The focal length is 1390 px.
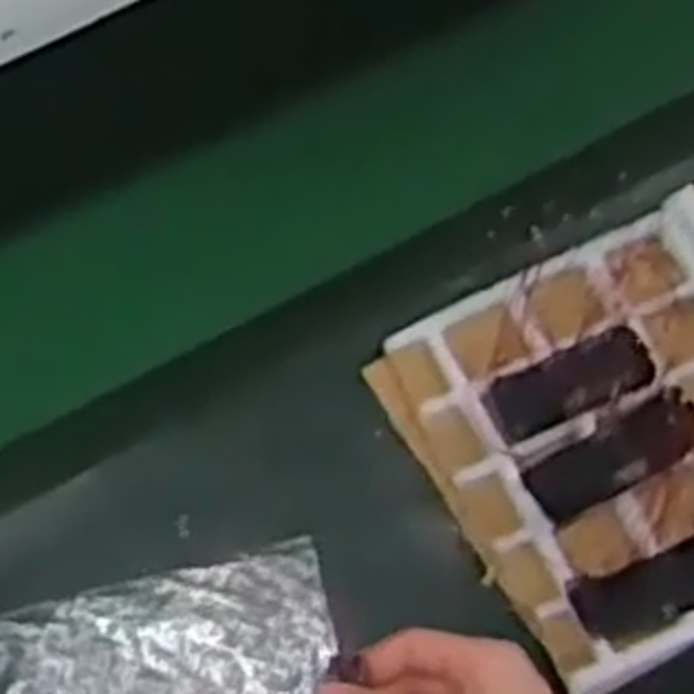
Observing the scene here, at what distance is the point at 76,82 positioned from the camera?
885 mm

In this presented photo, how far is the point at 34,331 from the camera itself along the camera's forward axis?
0.899 m

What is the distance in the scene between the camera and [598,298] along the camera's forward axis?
90.0 cm

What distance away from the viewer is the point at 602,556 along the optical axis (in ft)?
2.804

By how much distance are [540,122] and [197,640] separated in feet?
1.331

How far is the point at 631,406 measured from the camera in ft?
2.866

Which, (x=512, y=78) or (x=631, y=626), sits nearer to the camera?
(x=631, y=626)

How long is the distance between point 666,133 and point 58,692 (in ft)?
1.770

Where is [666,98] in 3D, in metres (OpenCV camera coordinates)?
(0.211, -0.164, 0.958)

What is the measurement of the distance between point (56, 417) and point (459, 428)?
25.8 cm

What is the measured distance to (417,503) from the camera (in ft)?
2.938

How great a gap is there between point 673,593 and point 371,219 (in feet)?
0.996

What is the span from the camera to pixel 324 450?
0.903 meters

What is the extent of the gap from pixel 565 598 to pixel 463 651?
287 millimetres

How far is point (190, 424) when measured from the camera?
888mm

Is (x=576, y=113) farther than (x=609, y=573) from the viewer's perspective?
Yes

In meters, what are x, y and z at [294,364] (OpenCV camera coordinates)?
(-0.034, 0.012, 0.902)

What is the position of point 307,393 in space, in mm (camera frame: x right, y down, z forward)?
(-26, 30, 904)

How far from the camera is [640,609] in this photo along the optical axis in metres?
0.847

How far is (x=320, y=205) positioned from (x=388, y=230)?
52 mm

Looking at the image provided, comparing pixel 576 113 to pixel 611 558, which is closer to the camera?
pixel 611 558
